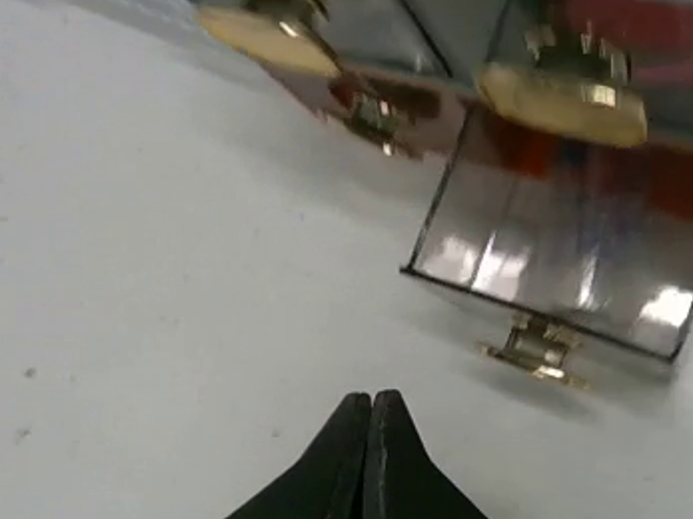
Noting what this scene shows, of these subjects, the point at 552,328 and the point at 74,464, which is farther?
the point at 74,464

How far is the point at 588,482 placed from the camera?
257 mm

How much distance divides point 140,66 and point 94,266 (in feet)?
0.312

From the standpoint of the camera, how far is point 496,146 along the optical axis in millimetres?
256

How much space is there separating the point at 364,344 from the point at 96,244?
0.138m

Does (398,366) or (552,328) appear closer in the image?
(552,328)

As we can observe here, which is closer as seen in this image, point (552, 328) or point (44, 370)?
point (552, 328)

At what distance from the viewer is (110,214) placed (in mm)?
363

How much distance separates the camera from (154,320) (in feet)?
1.115

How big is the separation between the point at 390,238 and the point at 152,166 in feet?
0.394

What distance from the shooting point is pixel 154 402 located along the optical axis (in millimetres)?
330

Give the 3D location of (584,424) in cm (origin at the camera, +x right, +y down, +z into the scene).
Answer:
(8.1, 5.6, 26.2)

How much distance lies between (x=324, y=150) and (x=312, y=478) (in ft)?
0.788

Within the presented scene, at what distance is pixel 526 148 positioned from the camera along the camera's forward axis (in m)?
0.252

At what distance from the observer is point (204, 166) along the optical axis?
349 millimetres

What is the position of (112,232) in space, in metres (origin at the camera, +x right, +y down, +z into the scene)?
(-0.103, -0.011, 0.360)

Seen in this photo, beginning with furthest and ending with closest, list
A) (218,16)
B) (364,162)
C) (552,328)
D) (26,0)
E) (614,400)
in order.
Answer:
(26,0)
(364,162)
(614,400)
(552,328)
(218,16)

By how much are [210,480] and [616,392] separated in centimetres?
15.9

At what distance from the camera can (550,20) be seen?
6.53 inches

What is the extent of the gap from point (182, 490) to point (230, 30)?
187 millimetres

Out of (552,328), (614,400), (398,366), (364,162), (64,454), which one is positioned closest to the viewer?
(552,328)

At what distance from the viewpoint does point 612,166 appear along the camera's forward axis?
0.240m

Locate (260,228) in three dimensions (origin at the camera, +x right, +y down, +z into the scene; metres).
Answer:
(-0.035, -0.012, 0.331)
